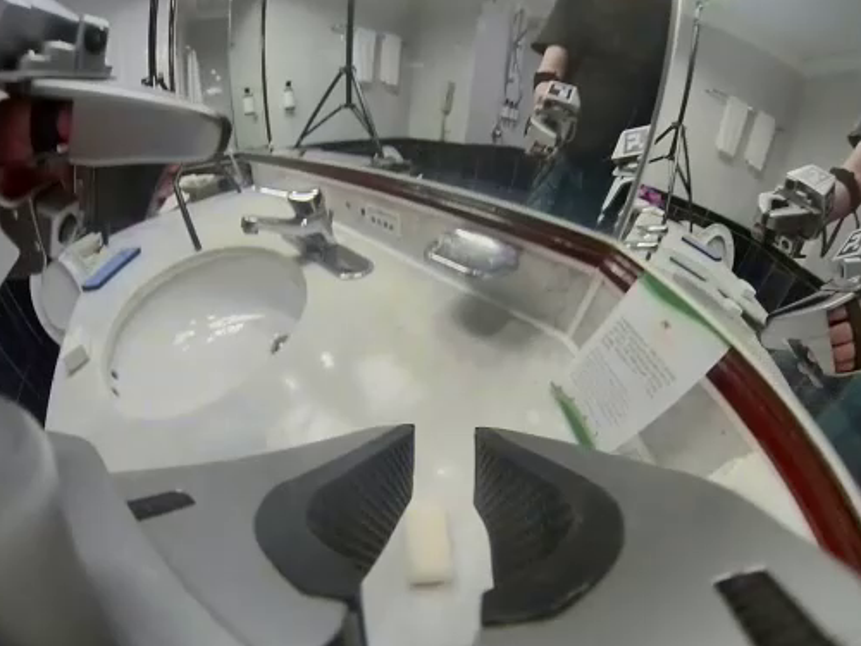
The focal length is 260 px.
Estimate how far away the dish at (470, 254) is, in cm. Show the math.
Real span ≈ 10.9 cm
Edges: (431, 244), (518, 265)
Apparent span = sqrt((518 - 431)^2 + (265 - 244)^2) = 89 px
Distance from the camera = focal length * real span / apparent span = 260 * 10.9 / 89 = 31.8 cm
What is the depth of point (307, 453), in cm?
7.2
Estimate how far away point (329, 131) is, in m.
1.466
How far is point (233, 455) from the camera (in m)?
0.163
